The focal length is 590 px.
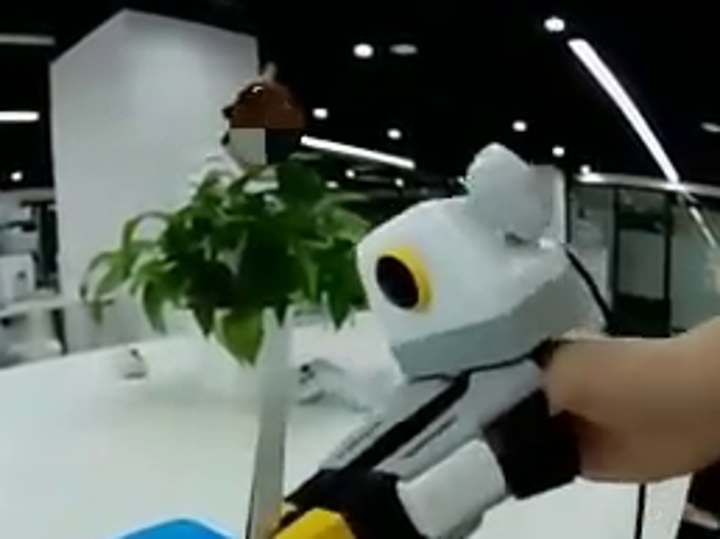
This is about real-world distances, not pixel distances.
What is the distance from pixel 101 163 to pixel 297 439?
2.958 m

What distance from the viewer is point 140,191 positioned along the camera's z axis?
2.931 meters

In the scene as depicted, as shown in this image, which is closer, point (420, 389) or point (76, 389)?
point (420, 389)

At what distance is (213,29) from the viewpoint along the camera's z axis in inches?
131.69

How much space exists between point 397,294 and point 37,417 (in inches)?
25.98

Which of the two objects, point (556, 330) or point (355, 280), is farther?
point (355, 280)

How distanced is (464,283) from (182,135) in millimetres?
3181

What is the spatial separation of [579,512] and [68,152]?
360.3 centimetres

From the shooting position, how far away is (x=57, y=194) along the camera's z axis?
343.2cm

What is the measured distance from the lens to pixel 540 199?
0.219 m

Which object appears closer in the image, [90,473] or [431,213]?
[431,213]

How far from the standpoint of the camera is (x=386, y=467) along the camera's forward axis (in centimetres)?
18.1

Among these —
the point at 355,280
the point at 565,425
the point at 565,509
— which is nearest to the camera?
the point at 565,425

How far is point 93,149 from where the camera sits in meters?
3.166

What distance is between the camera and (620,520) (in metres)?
0.458

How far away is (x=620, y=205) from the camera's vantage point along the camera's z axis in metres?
5.475

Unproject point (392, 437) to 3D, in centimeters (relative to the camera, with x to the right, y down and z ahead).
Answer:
(1.3, 6.2, 21.9)

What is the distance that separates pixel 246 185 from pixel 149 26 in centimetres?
274.4

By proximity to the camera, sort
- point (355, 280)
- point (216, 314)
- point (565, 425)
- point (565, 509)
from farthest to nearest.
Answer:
1. point (355, 280)
2. point (216, 314)
3. point (565, 509)
4. point (565, 425)

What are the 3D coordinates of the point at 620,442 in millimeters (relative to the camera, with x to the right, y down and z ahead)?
(109, 58, 217)

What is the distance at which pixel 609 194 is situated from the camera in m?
5.520

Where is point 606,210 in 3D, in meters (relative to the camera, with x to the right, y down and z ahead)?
(2.459, -0.750, 5.546)

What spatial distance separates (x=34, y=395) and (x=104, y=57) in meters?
2.849
